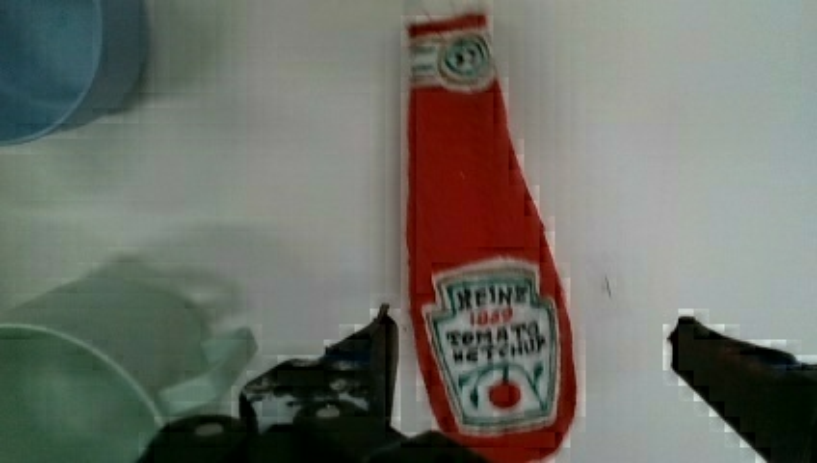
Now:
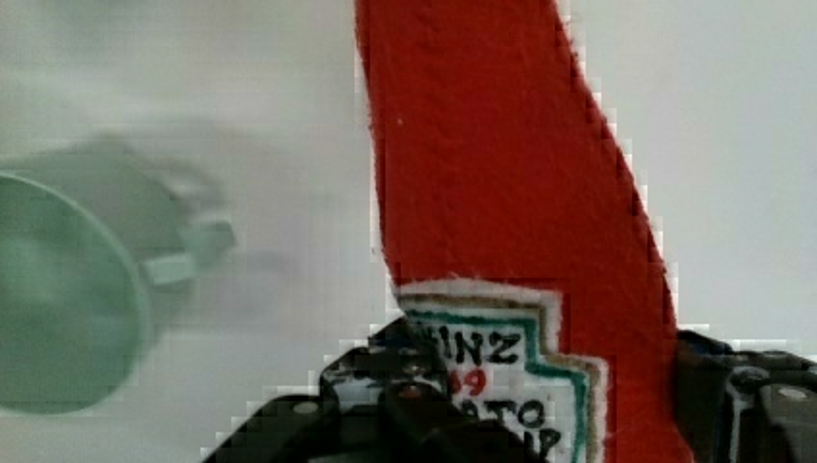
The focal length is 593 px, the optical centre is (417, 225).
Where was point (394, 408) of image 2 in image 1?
on the gripper
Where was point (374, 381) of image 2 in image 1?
on the gripper
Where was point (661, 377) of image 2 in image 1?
moved
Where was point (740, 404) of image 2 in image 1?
on the gripper
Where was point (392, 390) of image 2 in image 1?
on the gripper
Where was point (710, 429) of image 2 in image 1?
on the gripper
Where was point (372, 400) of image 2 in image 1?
on the gripper
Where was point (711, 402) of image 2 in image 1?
on the gripper
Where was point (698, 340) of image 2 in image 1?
on the gripper
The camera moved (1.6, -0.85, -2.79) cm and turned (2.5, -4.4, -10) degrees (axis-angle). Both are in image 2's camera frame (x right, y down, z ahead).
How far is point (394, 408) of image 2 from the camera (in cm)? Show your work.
Match in image 1: it moves with the camera, so can't triangulate
Depth ≈ 10.4 cm
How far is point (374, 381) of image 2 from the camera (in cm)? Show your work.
Match in image 1: it moves with the camera, so can't triangulate
Depth ≈ 11.5 cm
